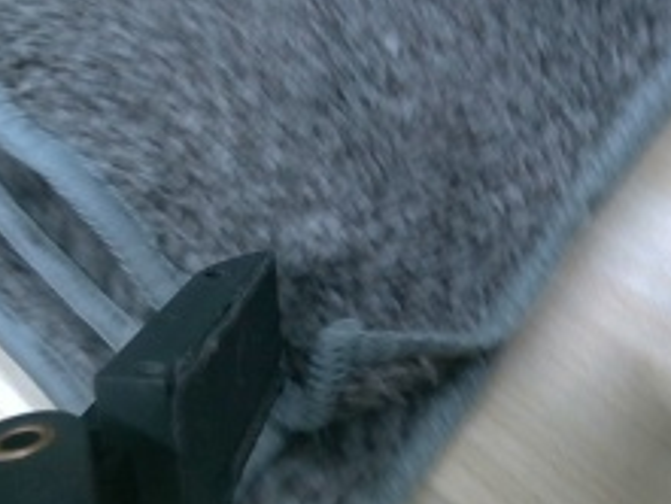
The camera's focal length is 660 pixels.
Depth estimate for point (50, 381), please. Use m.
0.107 metres
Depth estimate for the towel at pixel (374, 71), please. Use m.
0.106 metres
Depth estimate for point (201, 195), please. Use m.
0.104 metres
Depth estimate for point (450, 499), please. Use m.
0.107 metres
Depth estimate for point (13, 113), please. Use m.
0.104 metres
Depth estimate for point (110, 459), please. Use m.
0.067 metres
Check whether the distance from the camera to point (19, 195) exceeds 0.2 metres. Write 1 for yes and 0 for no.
0
